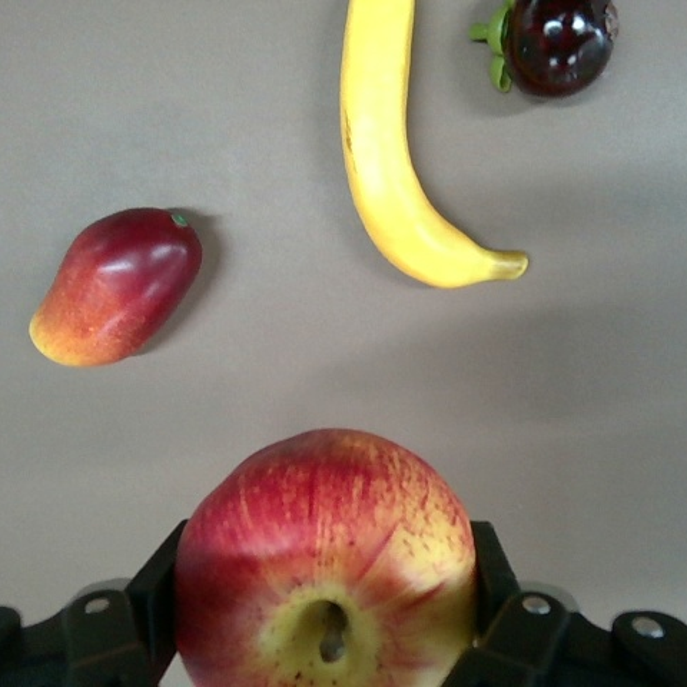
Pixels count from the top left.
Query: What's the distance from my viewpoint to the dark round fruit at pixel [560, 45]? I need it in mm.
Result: It's roughly 271 mm from the lens.
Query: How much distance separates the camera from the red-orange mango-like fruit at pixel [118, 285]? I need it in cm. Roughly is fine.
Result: The depth is 31 cm.
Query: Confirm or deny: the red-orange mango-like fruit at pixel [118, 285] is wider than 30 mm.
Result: Yes.
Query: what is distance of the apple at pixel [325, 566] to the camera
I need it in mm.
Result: It's roughly 116 mm from the lens.
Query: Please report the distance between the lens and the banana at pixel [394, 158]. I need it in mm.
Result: Its depth is about 300 mm.
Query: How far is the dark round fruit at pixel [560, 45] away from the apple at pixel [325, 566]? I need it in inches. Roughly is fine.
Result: Roughly 11 in.
